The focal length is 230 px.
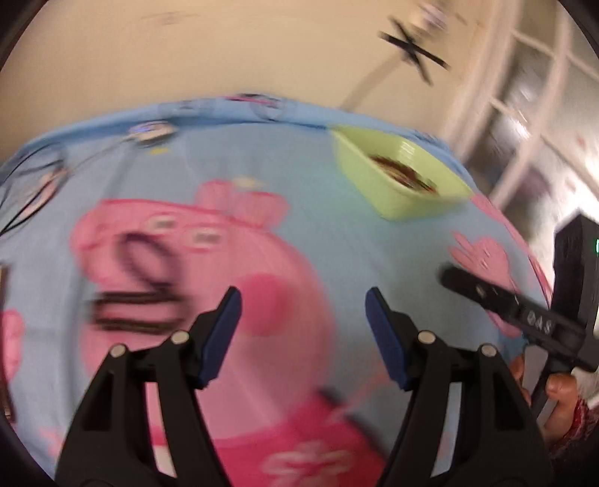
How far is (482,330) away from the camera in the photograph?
0.17m

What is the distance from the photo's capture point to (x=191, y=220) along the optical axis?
0.612ft

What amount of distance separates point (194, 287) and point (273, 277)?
2.29 inches

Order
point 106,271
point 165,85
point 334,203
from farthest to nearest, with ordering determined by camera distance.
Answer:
point 165,85, point 334,203, point 106,271

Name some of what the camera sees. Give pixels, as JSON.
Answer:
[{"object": "dark brown bead bracelet", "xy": [135, 313]}, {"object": "purple bead bracelet", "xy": [150, 262]}]

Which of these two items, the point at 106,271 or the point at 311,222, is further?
the point at 311,222

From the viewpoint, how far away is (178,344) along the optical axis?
68mm

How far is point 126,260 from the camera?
0.467 ft

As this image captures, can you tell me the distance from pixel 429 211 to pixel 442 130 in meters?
0.52

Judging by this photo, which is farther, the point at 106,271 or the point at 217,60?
the point at 217,60

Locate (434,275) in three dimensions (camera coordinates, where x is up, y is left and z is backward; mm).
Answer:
(-37, -133, -204)

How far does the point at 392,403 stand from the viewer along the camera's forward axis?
0.376 ft

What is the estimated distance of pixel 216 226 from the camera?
18.8cm

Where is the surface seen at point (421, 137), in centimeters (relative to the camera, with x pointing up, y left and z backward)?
(26.5, -31.3, -50.7)

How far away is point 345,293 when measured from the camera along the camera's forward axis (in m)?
0.17

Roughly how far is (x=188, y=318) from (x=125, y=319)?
0.05 m

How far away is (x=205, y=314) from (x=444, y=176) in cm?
35.6

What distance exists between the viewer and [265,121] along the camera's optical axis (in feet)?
1.22
